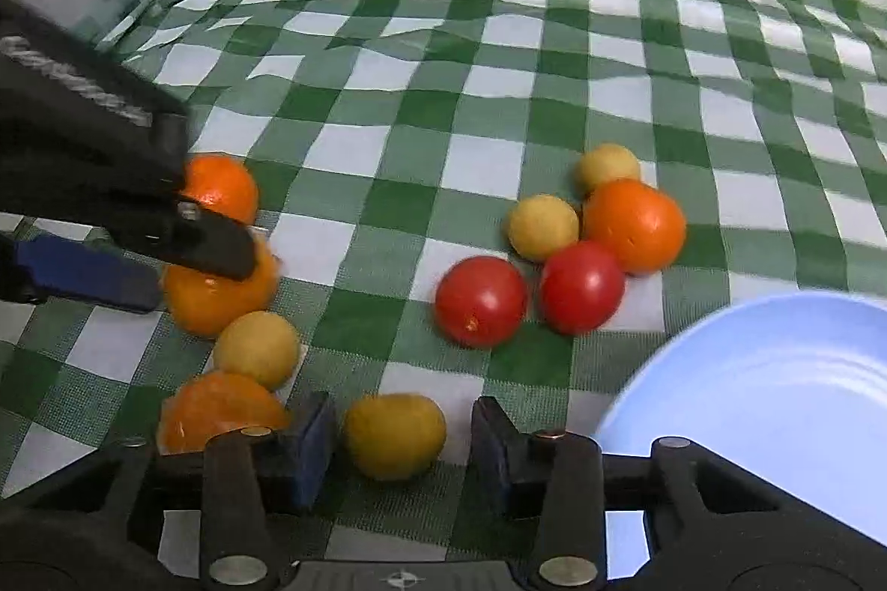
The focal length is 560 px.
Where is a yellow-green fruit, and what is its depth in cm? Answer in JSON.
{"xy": [394, 435], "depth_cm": 15.0}
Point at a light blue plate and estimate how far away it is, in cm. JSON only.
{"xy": [835, 398], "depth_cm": 15.0}
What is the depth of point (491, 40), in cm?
29.9
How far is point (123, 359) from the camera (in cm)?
18.9
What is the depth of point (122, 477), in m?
0.076
